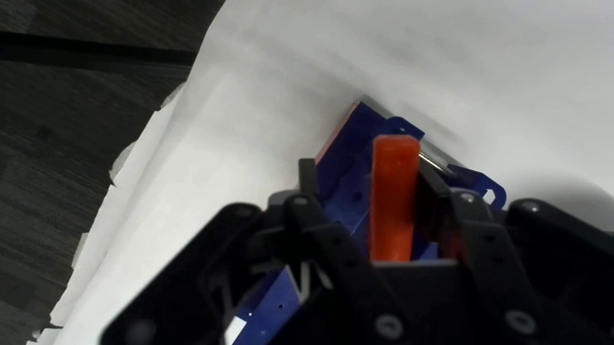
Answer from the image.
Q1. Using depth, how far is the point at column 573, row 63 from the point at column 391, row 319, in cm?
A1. 25 centimeters

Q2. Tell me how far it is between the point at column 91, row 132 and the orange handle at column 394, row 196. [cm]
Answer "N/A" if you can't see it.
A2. 123 centimeters

